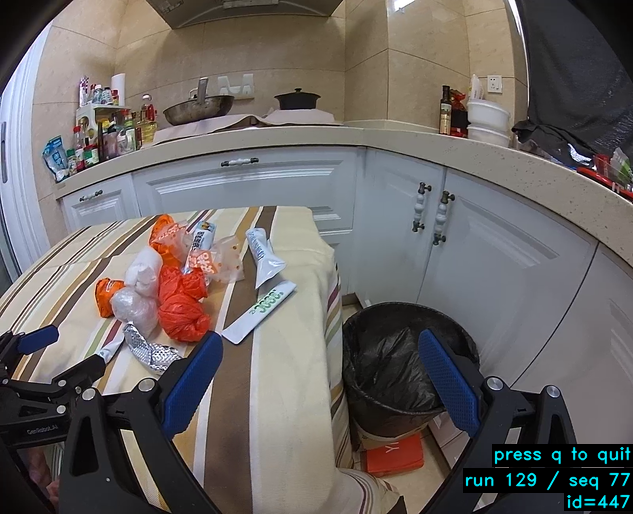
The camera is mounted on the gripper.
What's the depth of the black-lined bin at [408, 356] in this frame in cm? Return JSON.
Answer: {"value_cm": 46.9}
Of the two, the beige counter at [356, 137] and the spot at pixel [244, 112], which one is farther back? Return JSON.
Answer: {"value": "spot at pixel [244, 112]"}
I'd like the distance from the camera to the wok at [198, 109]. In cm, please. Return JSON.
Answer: {"value_cm": 68.5}
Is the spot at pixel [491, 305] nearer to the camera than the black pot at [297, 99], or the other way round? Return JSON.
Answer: {"value": "spot at pixel [491, 305]"}
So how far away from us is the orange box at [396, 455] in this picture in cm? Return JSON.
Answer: {"value_cm": 47.9}
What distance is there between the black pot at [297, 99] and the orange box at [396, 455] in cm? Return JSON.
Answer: {"value_cm": 127.3}
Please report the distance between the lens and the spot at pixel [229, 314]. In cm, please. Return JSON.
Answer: {"value_cm": 22.2}
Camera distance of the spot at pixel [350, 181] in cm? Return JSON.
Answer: {"value_cm": 80.8}
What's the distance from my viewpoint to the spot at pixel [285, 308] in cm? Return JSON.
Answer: {"value_cm": 23.1}
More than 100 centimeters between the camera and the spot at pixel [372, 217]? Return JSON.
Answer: {"value": false}
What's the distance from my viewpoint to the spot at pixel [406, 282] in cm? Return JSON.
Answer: {"value_cm": 64.3}
